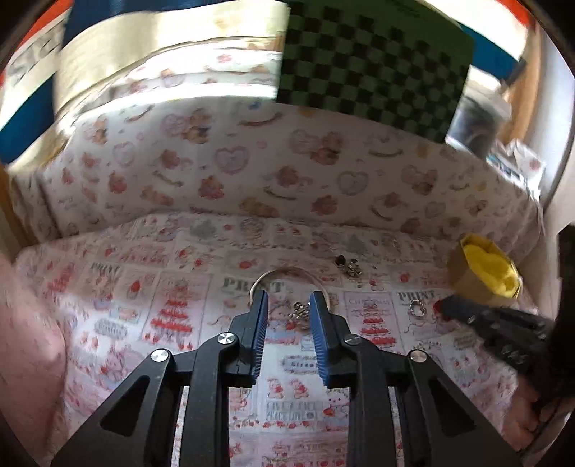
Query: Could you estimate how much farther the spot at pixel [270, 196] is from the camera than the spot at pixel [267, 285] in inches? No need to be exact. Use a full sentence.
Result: Taking the spot at pixel [267, 285] as the reference, the spot at pixel [270, 196] is farther away by 2 inches.
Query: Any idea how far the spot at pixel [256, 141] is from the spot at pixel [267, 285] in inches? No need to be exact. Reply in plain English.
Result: Straight-line distance, the spot at pixel [256, 141] to the spot at pixel [267, 285]: 5 inches.
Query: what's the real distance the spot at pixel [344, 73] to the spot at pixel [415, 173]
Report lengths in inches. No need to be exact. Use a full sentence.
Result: Going straight from the spot at pixel [344, 73] to the spot at pixel [415, 173] covers 6 inches.
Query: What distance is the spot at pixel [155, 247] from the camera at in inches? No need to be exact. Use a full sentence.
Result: The range from the camera to the spot at pixel [155, 247] is 8 inches.
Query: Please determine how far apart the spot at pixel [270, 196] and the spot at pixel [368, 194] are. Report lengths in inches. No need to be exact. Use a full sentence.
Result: The actual distance between the spot at pixel [270, 196] and the spot at pixel [368, 194] is close to 5 inches.
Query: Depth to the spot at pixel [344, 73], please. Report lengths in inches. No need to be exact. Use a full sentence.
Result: Relative to the camera, the spot at pixel [344, 73] sits at a depth of 5 inches.
